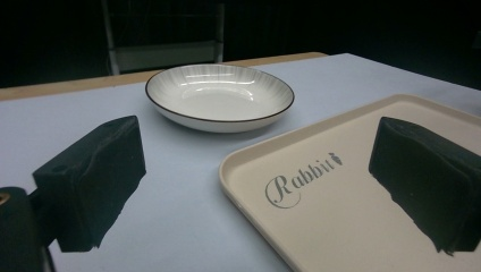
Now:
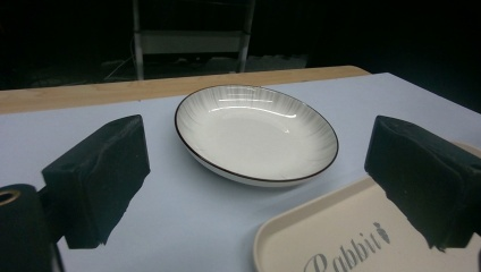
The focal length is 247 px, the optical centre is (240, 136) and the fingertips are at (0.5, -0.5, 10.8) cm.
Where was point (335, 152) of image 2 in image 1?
[291, 101]
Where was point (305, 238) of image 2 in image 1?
[268, 166]
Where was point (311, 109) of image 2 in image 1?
[271, 76]
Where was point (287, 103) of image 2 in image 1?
[250, 75]
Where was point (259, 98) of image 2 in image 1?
[224, 74]
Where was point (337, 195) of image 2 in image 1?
[294, 135]
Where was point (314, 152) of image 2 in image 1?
[276, 109]
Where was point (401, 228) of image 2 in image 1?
[353, 155]
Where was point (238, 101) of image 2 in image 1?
[205, 77]
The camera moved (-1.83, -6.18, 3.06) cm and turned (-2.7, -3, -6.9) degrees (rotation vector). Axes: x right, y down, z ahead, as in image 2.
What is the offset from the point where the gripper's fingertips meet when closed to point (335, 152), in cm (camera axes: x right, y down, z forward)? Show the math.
Match in image 1: (291, 101)
Lens distortion: small
Corrected for the turn = (291, 101) rotated by (2.7, 3, 6.9) degrees = (310, 96)
Disparity in y = 96 - 152 = -56 px
Pixels from centre = 96 - 136 = -40 px
Depth = (focal length · move down - pixels from centre · move ahead) / disparity = (247 · (-6.18) - (-40) · 3.06) / (-56) = (-1526.46 - (-122.4)) / (-56) = -1404.06 / (-56) = 25.1 cm
Right of the camera = (x - centre x) · depth / focal length = (335 - 240) · 25.1 / 247 = 9.7 cm
Down from the camera = (y - centre y) · depth / focal length = (152 - 136) · 25.1 / 247 = 1.6 cm
From the fingertips = (right, down, depth) - fingertips = (9.7, 1.6, 25.1) - (0.5, -0.5, 10.8) = (9.2, 2.1, 14.3) cm
If I closed now, would that point be between the fingertips? no
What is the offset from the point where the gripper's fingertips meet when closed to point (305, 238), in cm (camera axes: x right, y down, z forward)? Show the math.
Match in image 1: (268, 166)
Lens distortion: small
Corrected for the turn = (268, 166) rotated by (2.7, 3, 6.9) degrees = (278, 158)
Disparity in y = 158 - 238 = -80 px
Pixels from centre = 158 - 136 = 22 px
Depth = (focal length · move down - pixels from centre · move ahead) / disparity = (247 · (-6.18) - 22 · 3.06) / (-80) = (-1526.46 - 67.32) / (-80) = -1593.78 / (-80) = 19.9 cm
Right of the camera = (x - centre x) · depth / focal length = (305 - 240) · 19.9 / 247 = 5.2 cm
Down from the camera = (y - centre y) · depth / focal length = (238 - 136) · 19.9 / 247 = 8.2 cm
From the fingertips = (right, down, depth) - fingertips = (5.2, 8.2, 19.9) - (0.5, -0.5, 10.8) = (4.7, 8.7, 9.1) cm
If I closed now, would that point be between the fingertips? no
